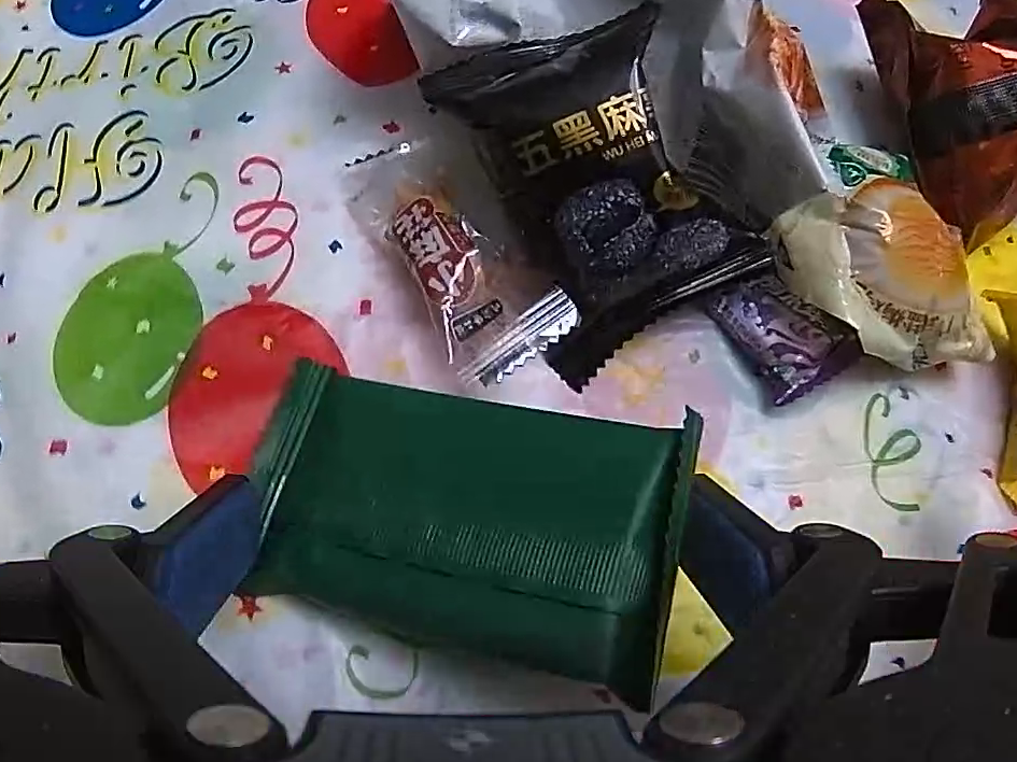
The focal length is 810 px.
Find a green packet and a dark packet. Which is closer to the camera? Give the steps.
Green packet: at (483, 527), depth: about 13.6 cm
Dark packet: at (584, 124), depth: about 16.2 cm
Depths: 13.6 < 16.2
Closer: green packet
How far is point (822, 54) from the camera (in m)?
0.240
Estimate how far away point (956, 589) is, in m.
0.076
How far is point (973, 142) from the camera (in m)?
0.190
